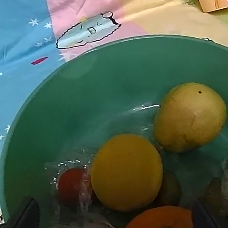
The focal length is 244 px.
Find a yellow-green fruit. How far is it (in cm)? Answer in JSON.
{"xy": [192, 118], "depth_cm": 18.1}
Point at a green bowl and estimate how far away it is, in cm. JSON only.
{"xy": [78, 84], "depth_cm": 20.0}
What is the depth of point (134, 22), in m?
0.356
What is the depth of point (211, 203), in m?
0.161
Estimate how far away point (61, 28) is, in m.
0.343
